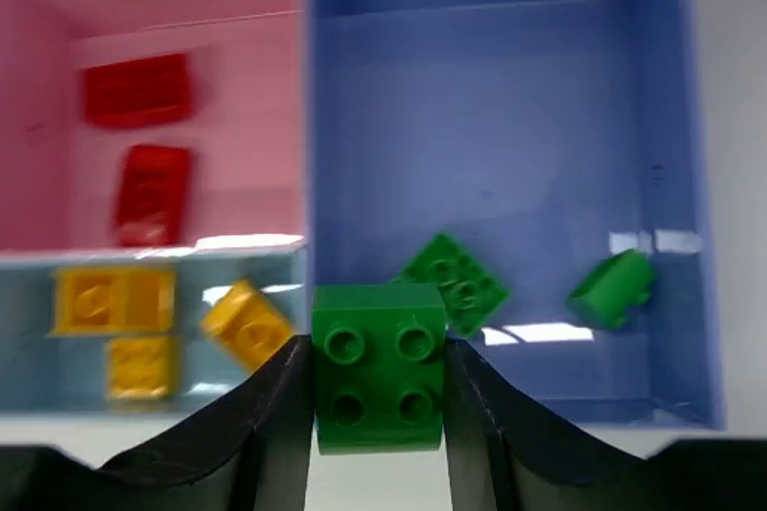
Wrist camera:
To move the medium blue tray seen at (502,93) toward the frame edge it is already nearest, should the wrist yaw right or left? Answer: left
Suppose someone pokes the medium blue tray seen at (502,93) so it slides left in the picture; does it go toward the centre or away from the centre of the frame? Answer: toward the centre
